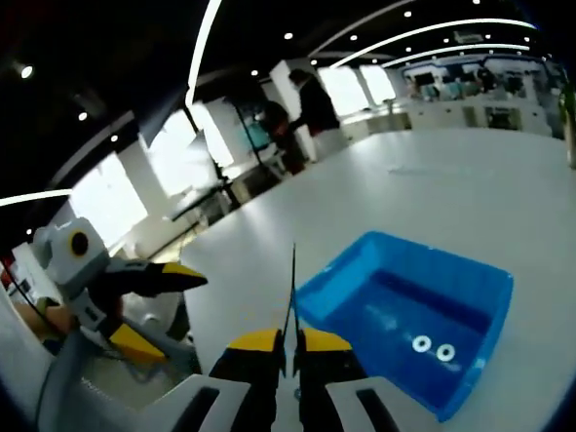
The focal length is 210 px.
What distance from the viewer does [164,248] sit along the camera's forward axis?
373.3 centimetres

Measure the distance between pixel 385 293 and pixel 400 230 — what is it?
0.12 metres

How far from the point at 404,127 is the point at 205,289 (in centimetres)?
289.7

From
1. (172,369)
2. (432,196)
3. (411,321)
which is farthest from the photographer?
(432,196)

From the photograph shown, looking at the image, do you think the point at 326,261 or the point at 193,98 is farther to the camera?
the point at 193,98

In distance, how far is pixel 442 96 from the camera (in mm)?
3035

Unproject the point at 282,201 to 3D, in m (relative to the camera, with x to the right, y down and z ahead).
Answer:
(-0.018, -0.045, 0.640)

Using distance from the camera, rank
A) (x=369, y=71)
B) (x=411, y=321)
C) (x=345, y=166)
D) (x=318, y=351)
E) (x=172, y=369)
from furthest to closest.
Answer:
(x=369, y=71)
(x=345, y=166)
(x=172, y=369)
(x=411, y=321)
(x=318, y=351)

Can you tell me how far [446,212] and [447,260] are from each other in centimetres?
17.3

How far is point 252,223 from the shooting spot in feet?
1.87

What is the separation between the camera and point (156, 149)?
3.35 meters

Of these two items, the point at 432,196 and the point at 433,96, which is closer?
the point at 432,196

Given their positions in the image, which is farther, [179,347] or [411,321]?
[179,347]

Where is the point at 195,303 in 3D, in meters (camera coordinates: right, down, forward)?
(-0.170, 0.159, 0.328)

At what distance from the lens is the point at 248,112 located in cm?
179.9

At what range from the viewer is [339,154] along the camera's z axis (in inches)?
36.22

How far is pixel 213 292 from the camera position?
34.1cm

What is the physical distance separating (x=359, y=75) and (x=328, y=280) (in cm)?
597.0

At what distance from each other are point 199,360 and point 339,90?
213.78 inches

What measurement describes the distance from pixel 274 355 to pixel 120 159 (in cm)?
464.3

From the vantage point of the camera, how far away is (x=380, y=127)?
254.5cm

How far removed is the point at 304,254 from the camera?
0.34 metres

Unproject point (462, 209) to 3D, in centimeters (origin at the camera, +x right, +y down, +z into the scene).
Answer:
(27.9, -1.6, 24.4)
